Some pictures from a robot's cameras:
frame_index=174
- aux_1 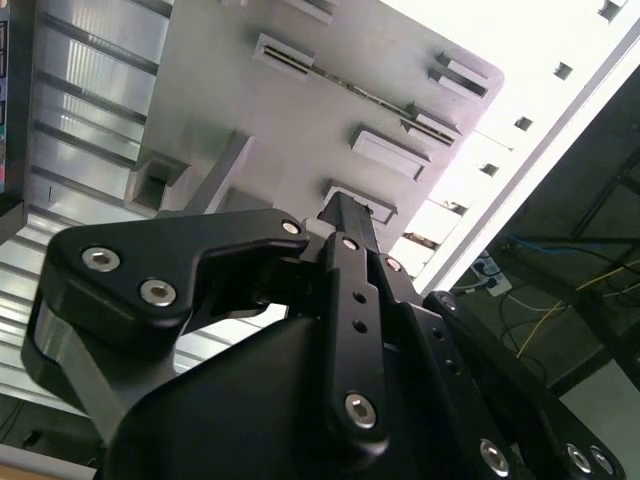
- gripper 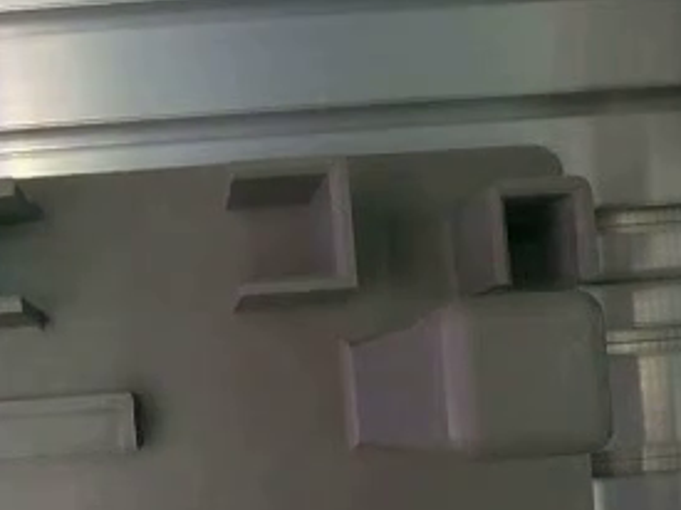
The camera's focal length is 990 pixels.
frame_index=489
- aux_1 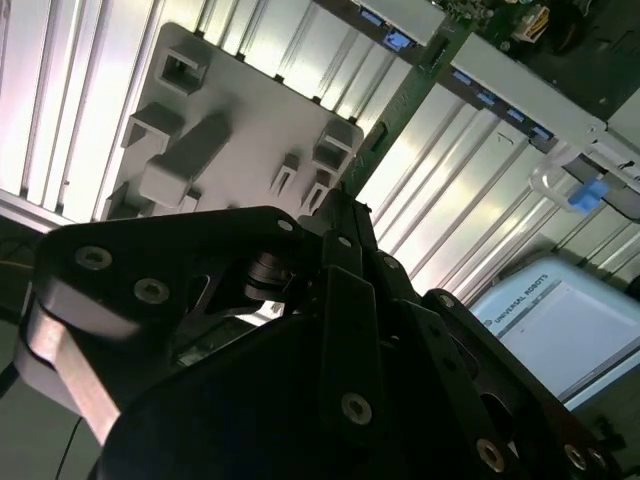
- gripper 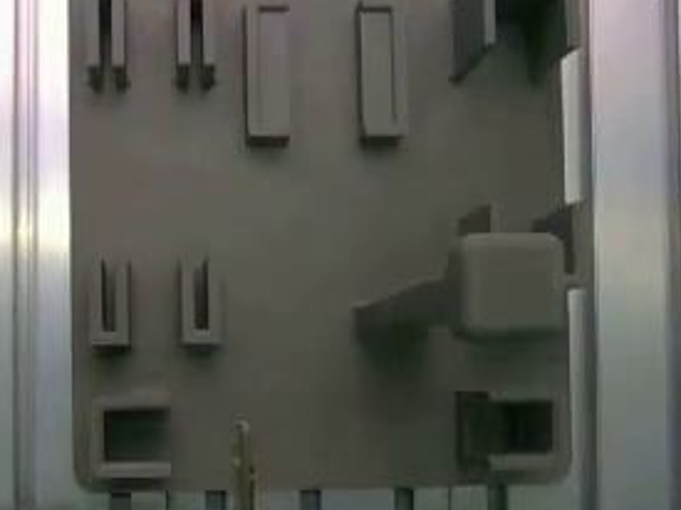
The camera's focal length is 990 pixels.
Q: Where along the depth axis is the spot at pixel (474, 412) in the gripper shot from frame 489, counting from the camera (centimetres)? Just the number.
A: 40.5
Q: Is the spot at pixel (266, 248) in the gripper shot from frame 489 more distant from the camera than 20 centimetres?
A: Yes
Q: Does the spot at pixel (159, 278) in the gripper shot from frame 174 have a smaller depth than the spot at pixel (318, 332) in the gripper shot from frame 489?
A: Yes
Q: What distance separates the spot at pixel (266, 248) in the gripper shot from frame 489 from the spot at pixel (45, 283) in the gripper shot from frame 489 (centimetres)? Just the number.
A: 9.3
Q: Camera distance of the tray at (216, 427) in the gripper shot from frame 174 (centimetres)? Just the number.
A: 30.2
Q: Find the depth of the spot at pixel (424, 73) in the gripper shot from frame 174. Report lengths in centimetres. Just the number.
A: 33.9
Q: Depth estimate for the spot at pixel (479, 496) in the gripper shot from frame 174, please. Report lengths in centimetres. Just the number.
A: 31.5
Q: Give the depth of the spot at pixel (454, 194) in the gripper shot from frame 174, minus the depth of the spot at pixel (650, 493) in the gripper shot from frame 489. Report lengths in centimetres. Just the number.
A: -10.7
